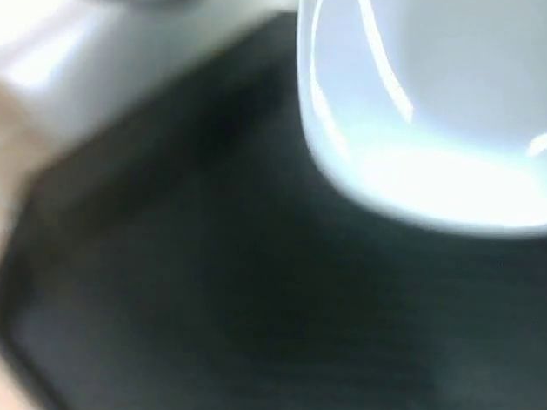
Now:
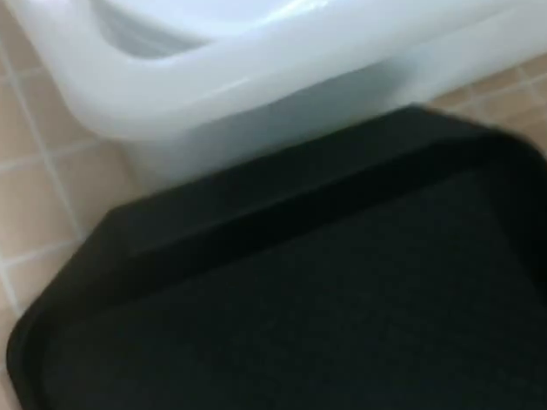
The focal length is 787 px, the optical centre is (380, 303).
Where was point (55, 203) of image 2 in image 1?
out of view
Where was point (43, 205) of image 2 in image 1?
out of view
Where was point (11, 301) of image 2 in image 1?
out of view
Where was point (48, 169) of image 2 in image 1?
out of view
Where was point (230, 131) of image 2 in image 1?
[106, 70]
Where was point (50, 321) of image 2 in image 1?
[8, 287]
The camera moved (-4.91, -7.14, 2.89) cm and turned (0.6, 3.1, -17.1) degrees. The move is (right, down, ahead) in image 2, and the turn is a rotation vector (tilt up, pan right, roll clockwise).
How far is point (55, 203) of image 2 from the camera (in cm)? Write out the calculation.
Same point in image 1: out of view, so can't triangulate
Depth by eye ≈ 39.3 cm
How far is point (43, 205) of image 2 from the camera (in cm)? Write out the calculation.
Same point in image 1: out of view, so can't triangulate
Depth by eye ≈ 39.1 cm
